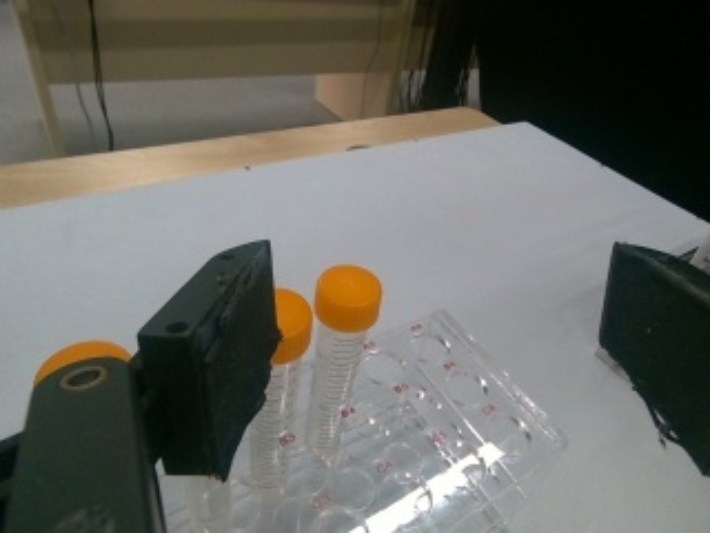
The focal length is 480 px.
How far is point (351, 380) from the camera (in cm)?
17.2
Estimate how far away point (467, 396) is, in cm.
19.1
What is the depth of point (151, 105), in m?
2.046
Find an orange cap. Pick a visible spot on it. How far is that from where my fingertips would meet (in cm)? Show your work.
Where the fingertips would meet: at (433, 275), depth: about 11.2 cm
Orange cap: at (349, 285), depth: about 15.2 cm
Ahead = object depth - fingertip depth = 15.2 - 11.2 = 4.0 cm
Right of the fingertips: about -2.3 cm
Down from the fingertips: about 0.4 cm
Distance = sqrt(ahead^2 + right^2 + down^2) = sqrt(4.0^2 + (-2.3)^2 + 0.4^2) = 4.6 cm
